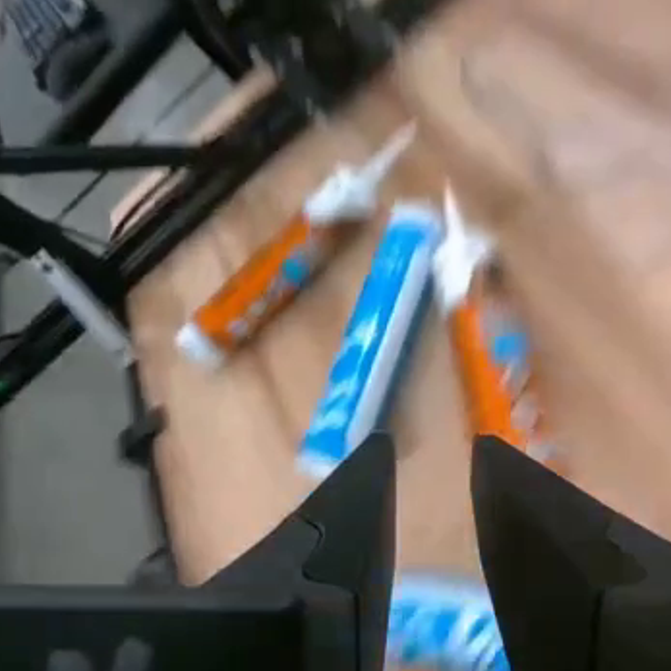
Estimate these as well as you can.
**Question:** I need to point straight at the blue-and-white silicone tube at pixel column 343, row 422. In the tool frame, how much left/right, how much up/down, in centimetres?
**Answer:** Move the gripper 3.1 cm to the left and 14.2 cm down.

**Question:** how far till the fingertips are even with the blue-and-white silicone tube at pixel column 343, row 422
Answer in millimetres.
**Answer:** 286 mm or so.

